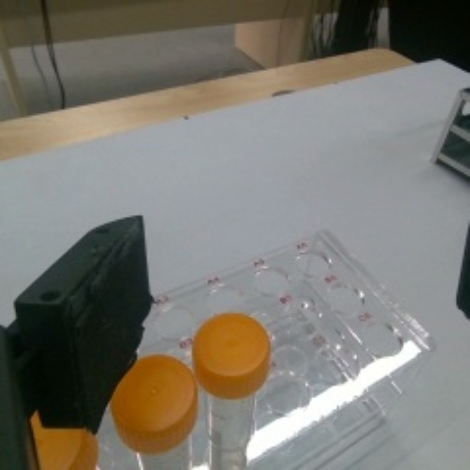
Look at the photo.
- the orange cap at (230,351) depth from viewpoint: 110 mm.
- the orange cap at (230,351) measured width: 19 mm.
